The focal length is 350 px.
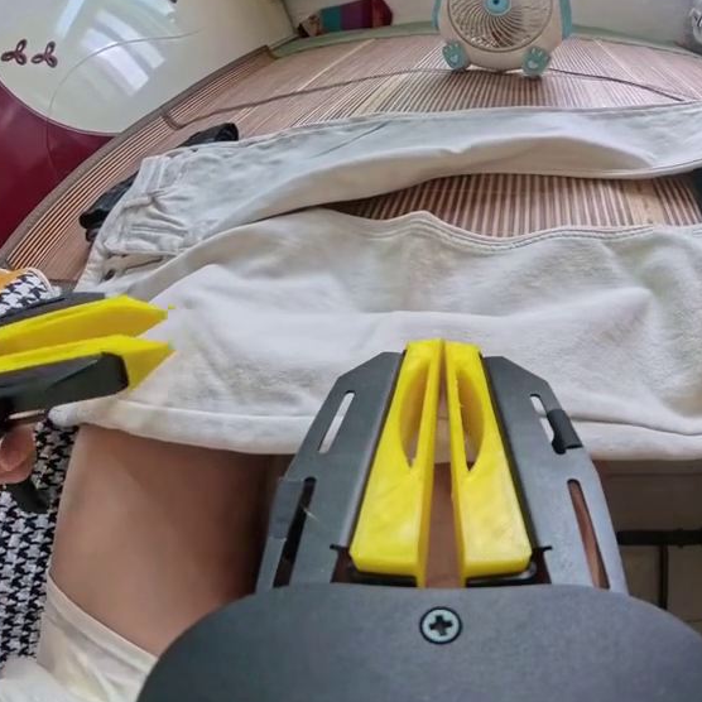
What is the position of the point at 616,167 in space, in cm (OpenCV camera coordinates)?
(29.4, -22.3, 29.9)

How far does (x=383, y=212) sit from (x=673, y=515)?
748mm

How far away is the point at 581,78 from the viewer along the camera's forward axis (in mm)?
491

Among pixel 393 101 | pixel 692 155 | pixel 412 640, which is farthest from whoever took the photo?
pixel 393 101

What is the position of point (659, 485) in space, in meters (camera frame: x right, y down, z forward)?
(0.590, 0.276, 0.483)

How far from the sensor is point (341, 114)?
0.56 meters

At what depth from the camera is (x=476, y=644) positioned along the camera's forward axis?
0.04 meters

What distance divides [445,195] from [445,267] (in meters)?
0.12

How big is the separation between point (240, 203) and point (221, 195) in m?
0.05

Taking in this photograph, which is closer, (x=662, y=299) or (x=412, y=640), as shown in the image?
(x=412, y=640)

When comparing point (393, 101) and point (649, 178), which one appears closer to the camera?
point (649, 178)

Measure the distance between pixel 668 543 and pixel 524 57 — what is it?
1011 millimetres

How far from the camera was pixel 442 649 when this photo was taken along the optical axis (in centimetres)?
3.9

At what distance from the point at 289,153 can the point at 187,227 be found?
0.17m

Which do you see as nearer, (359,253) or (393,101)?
(359,253)

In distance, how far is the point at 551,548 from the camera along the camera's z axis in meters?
0.05

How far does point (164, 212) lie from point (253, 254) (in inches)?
9.39

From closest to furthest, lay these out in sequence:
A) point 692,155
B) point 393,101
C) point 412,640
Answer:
point 412,640
point 692,155
point 393,101

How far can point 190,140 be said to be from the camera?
0.60 meters

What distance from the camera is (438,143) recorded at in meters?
0.38

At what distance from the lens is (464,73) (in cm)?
59.1

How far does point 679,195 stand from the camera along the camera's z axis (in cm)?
25.9

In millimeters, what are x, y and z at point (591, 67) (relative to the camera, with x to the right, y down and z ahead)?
(503, -683, 534)
